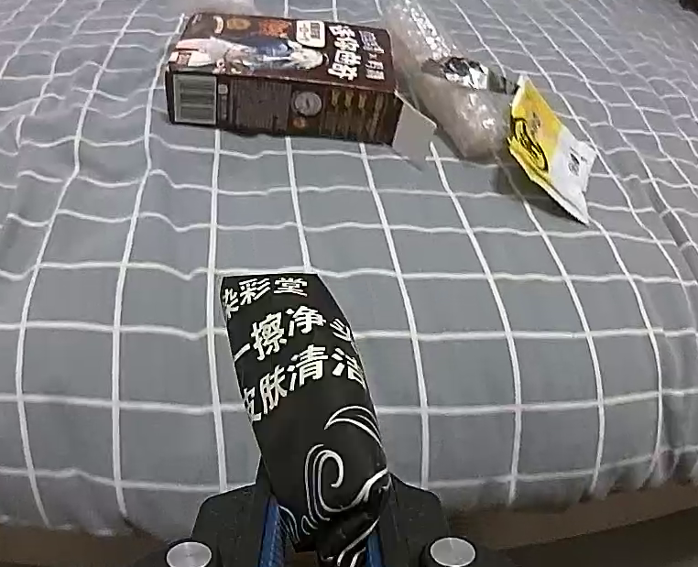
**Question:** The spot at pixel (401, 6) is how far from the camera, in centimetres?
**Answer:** 39.3 cm.

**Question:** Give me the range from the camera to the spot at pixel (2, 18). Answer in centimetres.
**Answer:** 47.2 cm.

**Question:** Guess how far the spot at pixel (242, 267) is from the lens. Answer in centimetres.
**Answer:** 28.4 cm.

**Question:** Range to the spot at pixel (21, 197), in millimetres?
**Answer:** 294 mm.

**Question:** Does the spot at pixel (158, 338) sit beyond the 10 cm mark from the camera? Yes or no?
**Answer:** Yes.

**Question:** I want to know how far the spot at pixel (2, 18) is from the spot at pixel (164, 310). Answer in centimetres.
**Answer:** 46.3 cm.

